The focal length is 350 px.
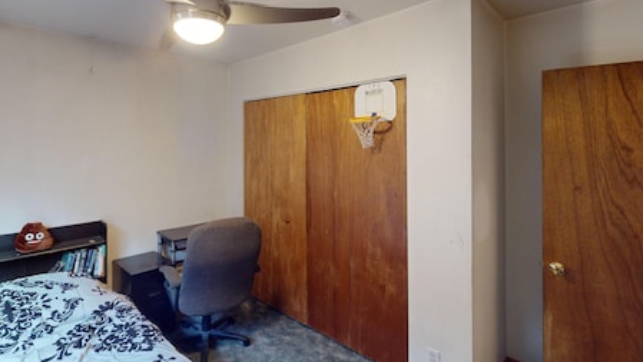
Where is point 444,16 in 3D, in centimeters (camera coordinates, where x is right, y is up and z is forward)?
(68, 94, 208)

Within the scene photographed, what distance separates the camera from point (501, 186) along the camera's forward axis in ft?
8.13

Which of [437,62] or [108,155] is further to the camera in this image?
[108,155]

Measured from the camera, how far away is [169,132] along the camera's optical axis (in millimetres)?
3063

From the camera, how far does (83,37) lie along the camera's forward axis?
2.50 metres

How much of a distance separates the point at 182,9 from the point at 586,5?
91.6 inches

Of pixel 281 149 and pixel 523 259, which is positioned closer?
pixel 523 259

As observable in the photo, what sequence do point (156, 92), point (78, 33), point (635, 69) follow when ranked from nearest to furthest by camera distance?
point (635, 69), point (78, 33), point (156, 92)

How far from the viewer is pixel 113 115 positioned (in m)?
2.68

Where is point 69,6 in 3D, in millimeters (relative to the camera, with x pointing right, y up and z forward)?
(-1559, 1077, 1969)

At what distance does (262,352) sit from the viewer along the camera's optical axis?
251cm

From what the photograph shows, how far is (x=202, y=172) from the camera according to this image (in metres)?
3.34

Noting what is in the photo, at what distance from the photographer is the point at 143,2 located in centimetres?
198

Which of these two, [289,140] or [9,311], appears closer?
[9,311]

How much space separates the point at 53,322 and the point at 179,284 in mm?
777

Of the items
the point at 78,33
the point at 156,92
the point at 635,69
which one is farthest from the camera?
the point at 156,92

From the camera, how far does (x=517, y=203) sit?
8.27 feet

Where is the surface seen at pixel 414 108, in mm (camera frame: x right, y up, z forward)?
(552, 447, 2211)

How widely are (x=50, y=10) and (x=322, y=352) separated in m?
2.97

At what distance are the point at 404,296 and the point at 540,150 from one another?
51.2 inches

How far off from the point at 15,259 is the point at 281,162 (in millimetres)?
2062

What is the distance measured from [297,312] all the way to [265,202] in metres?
1.03

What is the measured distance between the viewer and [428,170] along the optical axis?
217 centimetres
